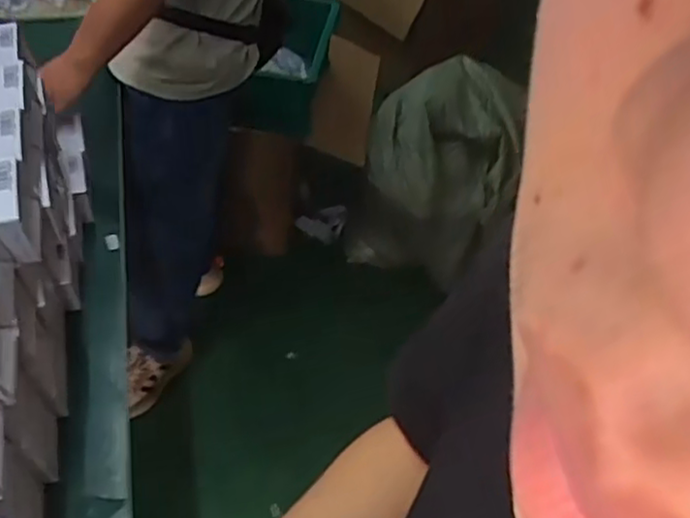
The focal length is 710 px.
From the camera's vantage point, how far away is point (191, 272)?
178.8cm

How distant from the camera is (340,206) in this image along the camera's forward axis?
6.627 feet

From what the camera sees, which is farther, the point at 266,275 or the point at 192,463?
the point at 266,275

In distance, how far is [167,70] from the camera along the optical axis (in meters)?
1.066

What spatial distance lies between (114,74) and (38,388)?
1.779 ft

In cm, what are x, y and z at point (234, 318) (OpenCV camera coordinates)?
(-27.1, 14.6, 171.1)

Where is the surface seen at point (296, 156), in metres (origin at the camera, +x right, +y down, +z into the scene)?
(-0.125, -0.262, 1.801)

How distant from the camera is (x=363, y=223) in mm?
1959

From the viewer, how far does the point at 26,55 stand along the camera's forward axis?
71.3cm

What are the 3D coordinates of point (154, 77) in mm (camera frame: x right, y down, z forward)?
(-291, -278, 1064)

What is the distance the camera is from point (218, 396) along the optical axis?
64.39 inches

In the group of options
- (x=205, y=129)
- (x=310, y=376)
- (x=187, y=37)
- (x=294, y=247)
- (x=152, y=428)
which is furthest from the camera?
(x=294, y=247)

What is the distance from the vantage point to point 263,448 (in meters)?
1.660

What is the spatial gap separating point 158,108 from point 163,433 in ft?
2.448

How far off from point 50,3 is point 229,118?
0.386 meters

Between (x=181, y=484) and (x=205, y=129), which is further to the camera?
(x=181, y=484)

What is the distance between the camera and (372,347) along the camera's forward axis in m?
1.803

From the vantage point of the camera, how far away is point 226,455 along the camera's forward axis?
1618 mm

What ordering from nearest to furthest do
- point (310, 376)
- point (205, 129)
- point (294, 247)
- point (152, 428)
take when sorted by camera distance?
1. point (205, 129)
2. point (152, 428)
3. point (310, 376)
4. point (294, 247)

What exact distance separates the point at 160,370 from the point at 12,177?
1.023m

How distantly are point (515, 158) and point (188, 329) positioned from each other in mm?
855

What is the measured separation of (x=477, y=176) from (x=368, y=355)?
530 mm

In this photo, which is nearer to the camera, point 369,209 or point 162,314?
point 162,314
